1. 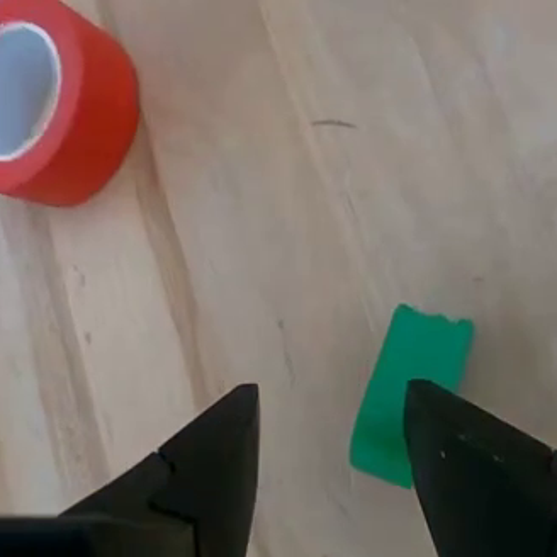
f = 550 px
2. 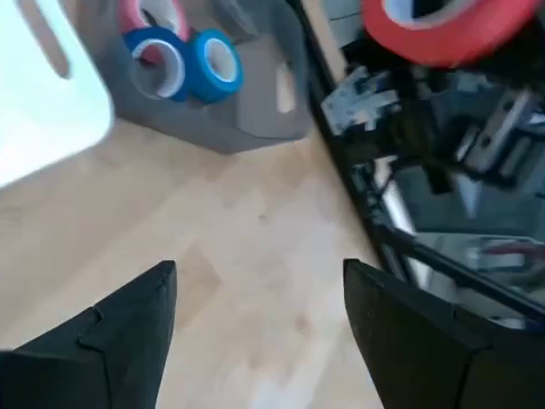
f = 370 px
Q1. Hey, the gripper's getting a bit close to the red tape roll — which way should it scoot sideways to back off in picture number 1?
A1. Right

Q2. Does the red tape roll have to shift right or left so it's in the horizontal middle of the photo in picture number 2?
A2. Left

